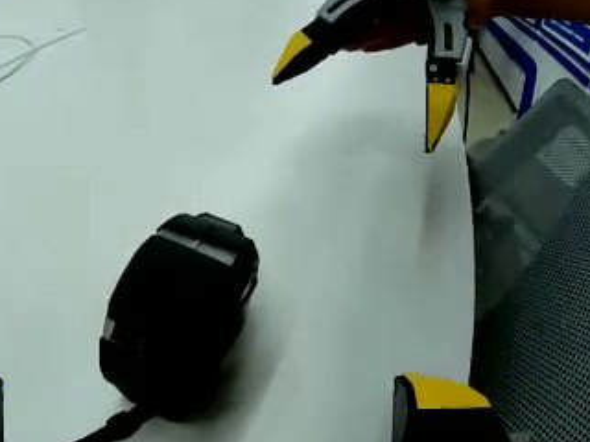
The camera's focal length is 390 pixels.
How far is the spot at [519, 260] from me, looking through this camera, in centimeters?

32.1cm, roughly.

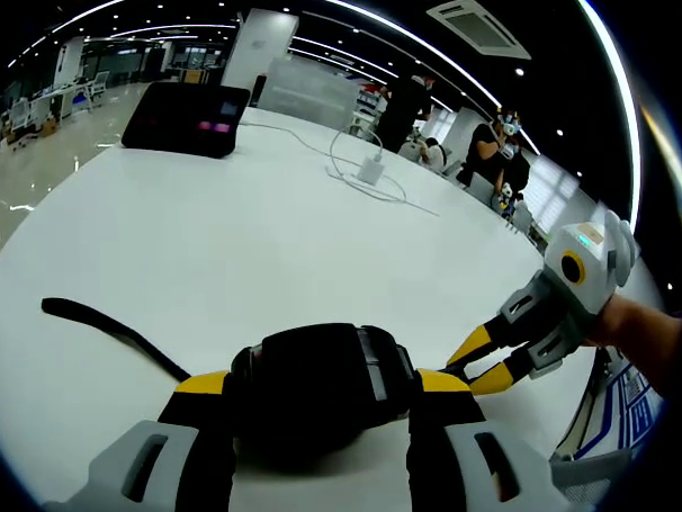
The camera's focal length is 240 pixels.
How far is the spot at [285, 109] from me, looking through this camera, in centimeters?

89.2cm, roughly.

